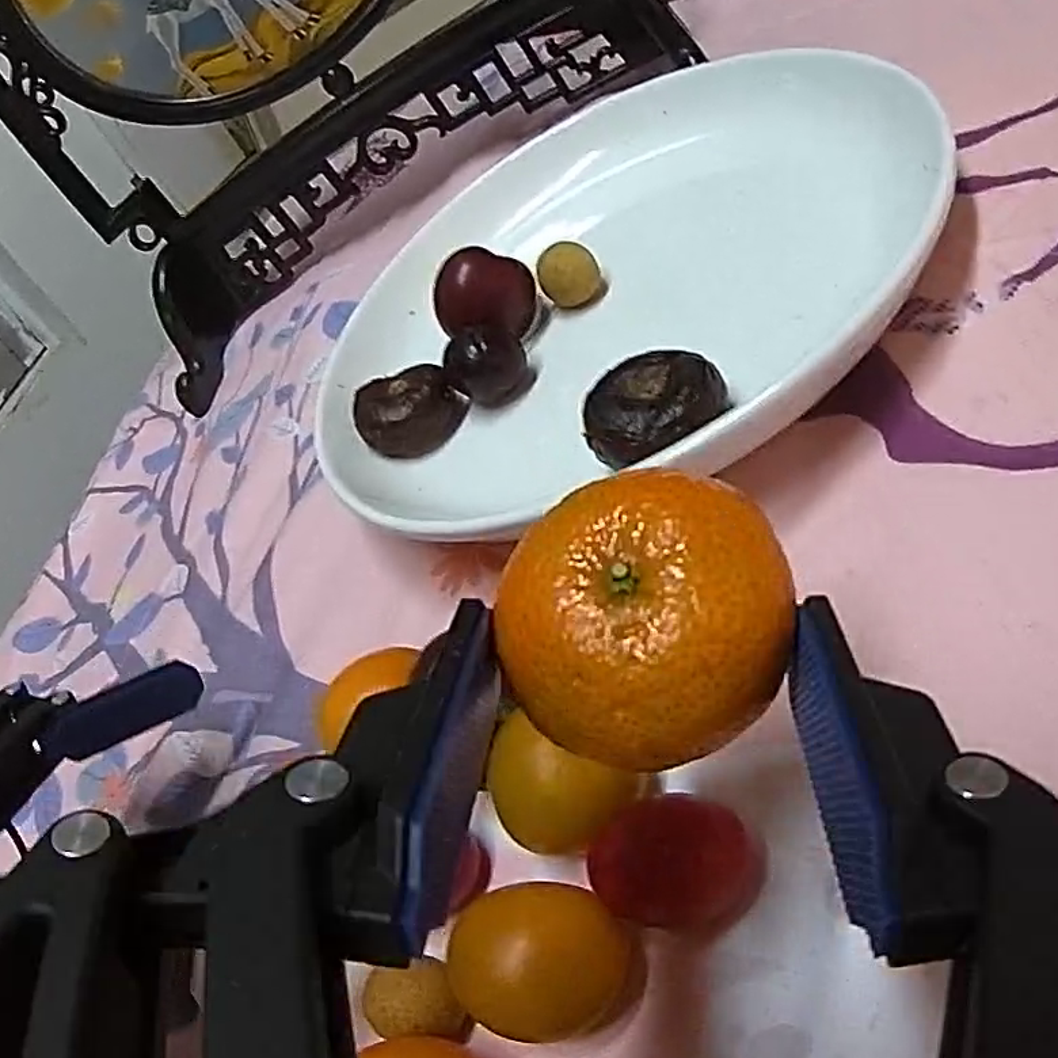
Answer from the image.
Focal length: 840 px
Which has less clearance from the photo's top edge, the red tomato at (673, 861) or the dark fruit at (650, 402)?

the dark fruit

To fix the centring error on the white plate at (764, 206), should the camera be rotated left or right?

right

